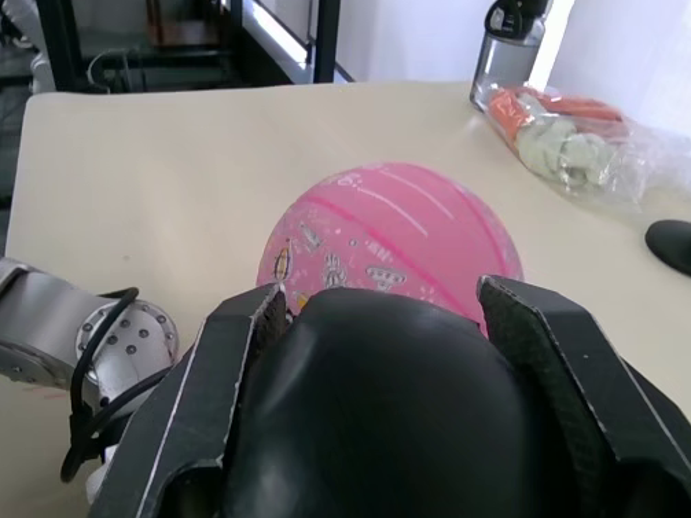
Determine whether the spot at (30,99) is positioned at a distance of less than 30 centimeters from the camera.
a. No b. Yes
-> a.
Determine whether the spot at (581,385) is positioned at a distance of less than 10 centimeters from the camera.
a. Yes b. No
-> a.
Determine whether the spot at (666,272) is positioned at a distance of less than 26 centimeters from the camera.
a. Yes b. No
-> b.
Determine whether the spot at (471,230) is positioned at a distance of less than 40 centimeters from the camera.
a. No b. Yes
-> b.
